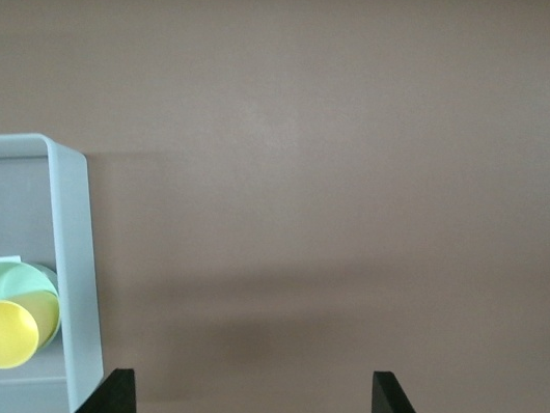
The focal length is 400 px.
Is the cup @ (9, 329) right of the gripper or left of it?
Left

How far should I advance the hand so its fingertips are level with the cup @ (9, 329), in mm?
Roughly 272 millimetres

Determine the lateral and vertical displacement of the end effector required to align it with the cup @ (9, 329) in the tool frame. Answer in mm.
Left: 291 millimetres / down: 77 millimetres

